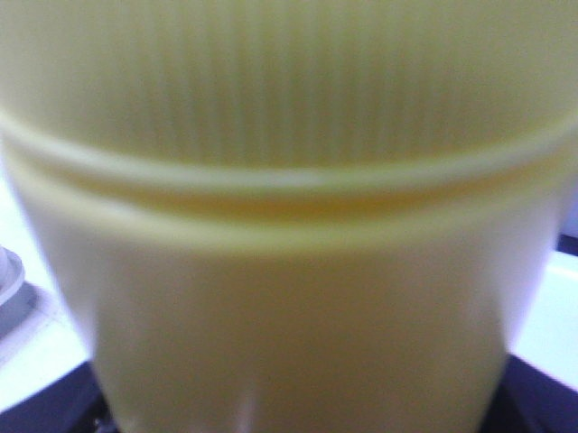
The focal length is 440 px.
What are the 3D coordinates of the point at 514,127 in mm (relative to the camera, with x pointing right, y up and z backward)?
(167, 57, -329)

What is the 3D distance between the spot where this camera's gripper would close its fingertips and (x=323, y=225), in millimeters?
107

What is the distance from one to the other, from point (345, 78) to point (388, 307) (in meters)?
0.24

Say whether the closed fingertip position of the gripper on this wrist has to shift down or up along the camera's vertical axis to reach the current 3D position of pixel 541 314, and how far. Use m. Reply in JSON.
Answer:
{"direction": "down", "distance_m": 0.023}

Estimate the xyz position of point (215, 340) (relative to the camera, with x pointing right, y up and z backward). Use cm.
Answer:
(-1.4, -2.7, -8.9)

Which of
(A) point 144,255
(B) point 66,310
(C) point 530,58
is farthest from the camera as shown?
(C) point 530,58

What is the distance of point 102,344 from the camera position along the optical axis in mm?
75

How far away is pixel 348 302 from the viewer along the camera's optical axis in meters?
0.09

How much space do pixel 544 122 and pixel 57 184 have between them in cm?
34.0

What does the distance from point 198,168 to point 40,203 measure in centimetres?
10.2

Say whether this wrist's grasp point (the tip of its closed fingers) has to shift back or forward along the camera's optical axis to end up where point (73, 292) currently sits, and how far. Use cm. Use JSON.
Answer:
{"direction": "forward", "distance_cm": 9.0}

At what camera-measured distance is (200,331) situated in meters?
0.08

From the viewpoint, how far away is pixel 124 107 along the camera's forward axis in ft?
0.97

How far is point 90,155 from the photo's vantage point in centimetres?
28.2

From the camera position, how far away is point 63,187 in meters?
0.27

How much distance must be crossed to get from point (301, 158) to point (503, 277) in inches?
5.43

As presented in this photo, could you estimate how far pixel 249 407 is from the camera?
0.07 meters

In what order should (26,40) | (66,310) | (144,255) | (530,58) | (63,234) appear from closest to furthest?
(144,255) < (66,310) < (63,234) < (26,40) < (530,58)

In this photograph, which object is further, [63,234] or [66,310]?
[63,234]

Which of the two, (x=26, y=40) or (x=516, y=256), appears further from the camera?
(x=26, y=40)

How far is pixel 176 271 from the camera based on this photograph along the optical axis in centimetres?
9.5

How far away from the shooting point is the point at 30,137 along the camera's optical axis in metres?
0.29

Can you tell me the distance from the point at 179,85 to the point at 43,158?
9.7cm

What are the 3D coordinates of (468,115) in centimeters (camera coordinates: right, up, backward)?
(13.2, 6.6, -32.4)

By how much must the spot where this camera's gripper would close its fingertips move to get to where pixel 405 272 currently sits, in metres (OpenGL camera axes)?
(0.025, 0.016, 0.012)

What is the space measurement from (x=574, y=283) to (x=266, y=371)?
24.7 cm

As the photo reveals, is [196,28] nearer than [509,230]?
No
